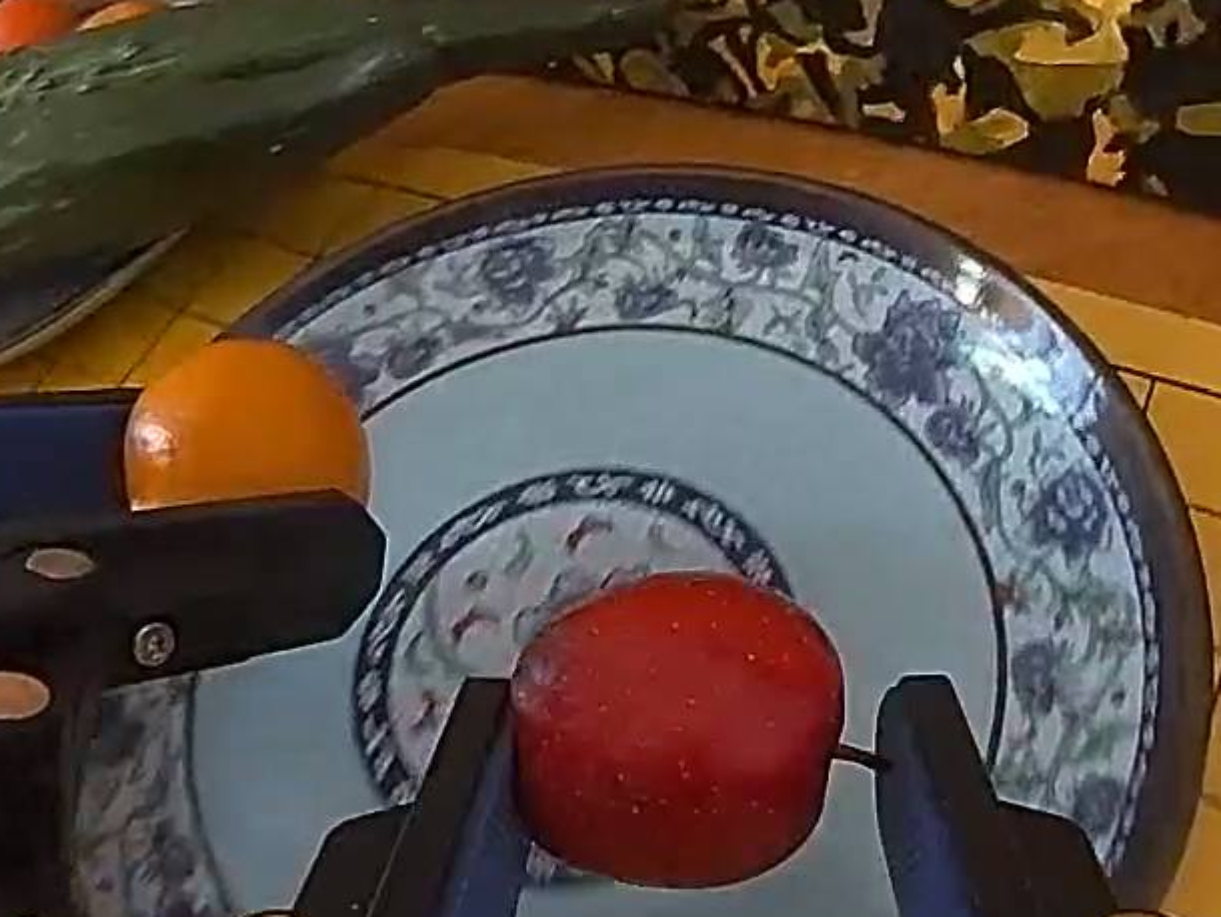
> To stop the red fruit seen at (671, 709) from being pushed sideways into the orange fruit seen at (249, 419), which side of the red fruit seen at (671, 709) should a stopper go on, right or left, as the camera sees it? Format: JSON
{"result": "left"}
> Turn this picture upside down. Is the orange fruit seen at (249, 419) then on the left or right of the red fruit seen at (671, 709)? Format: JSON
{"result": "right"}
